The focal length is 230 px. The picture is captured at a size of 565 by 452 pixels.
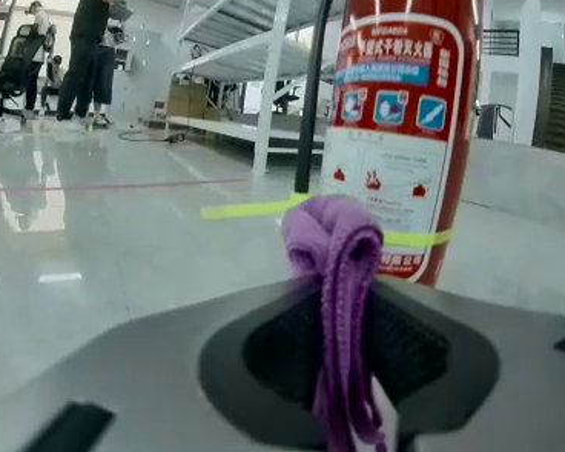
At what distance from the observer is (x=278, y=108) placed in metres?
3.496

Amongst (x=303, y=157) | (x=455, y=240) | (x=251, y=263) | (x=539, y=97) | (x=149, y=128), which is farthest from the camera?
(x=149, y=128)

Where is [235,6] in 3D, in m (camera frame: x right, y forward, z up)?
(-0.423, 1.161, 1.433)

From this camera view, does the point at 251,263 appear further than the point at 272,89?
No

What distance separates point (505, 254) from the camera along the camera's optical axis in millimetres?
388

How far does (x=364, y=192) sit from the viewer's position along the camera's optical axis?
15.0 cm

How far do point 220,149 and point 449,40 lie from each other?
62.16 inches

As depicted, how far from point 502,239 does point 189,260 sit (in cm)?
72.4

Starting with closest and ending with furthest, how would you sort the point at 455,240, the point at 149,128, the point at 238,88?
the point at 455,240 → the point at 149,128 → the point at 238,88

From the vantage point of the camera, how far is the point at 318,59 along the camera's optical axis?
189mm

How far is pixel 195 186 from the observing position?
0.737 m

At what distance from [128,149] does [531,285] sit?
1.686 meters

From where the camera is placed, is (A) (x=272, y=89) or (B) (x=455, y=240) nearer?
(B) (x=455, y=240)

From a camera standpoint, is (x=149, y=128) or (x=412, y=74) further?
(x=149, y=128)

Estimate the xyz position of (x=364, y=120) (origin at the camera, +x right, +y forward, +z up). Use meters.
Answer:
(0.053, 0.135, 0.069)

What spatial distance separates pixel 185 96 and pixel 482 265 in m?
2.600

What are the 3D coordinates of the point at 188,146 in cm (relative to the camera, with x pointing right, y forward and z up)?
(-65.8, 151.8, 50.1)

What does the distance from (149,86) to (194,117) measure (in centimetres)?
319.9

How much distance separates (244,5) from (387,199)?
5.805 ft

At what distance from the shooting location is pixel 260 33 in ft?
5.219

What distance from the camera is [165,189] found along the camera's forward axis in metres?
0.677

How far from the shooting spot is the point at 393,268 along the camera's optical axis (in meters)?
0.157

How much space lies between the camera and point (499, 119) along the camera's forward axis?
2.838 metres
